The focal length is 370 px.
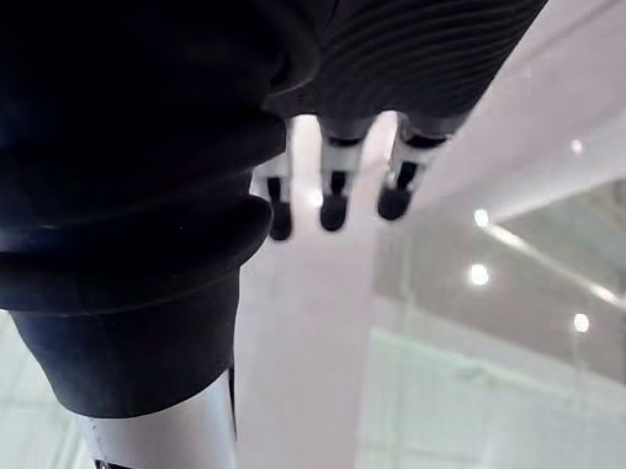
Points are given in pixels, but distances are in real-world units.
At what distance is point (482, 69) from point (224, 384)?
0.09m

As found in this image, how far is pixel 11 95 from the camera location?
38 mm

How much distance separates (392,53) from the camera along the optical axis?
0.07m

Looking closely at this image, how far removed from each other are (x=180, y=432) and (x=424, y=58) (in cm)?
9.4

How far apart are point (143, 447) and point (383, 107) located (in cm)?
9.6

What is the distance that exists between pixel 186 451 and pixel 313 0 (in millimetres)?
92

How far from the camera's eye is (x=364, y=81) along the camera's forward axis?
0.272 ft

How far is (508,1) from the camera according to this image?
6.5 cm

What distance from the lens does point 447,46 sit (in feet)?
0.24

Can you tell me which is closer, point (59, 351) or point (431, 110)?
point (59, 351)

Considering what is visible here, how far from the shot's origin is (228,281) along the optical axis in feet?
0.24

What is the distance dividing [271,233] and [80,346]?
9.5 centimetres

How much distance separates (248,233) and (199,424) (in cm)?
4.9

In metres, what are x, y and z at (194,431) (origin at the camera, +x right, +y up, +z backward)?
(-0.028, -0.046, -0.082)

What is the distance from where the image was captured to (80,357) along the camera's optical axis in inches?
2.71

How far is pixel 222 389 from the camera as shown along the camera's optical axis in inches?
3.38

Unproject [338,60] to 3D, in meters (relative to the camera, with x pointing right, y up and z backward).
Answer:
(0.005, 0.034, -0.077)

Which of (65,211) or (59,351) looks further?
(59,351)

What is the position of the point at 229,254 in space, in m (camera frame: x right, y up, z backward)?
(-0.015, -0.004, -0.065)

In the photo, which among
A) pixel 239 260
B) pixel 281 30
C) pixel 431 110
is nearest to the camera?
pixel 281 30

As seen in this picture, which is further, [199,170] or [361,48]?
[361,48]

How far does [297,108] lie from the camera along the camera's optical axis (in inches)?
3.66

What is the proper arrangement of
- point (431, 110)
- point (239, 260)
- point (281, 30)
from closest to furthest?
point (281, 30), point (239, 260), point (431, 110)
